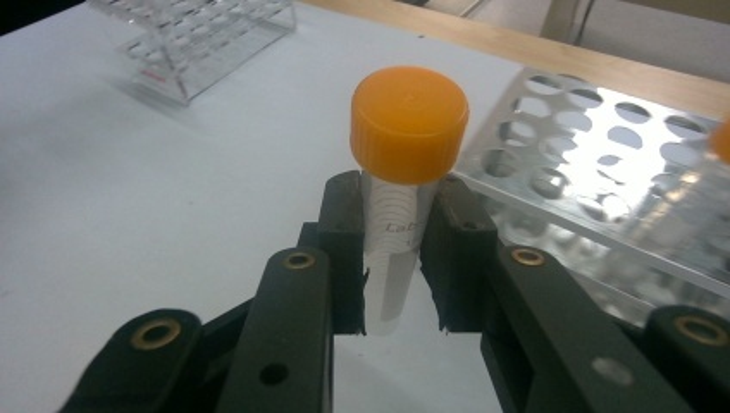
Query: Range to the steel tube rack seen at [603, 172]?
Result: 16.6 cm.
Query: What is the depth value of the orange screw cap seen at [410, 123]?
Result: 5.8 cm.
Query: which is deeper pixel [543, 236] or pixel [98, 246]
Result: Pixel [98, 246].
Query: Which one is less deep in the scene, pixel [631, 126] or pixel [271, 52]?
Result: Pixel [631, 126].
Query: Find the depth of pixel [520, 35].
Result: 42.9 cm.
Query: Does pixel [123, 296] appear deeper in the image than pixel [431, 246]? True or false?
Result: True.
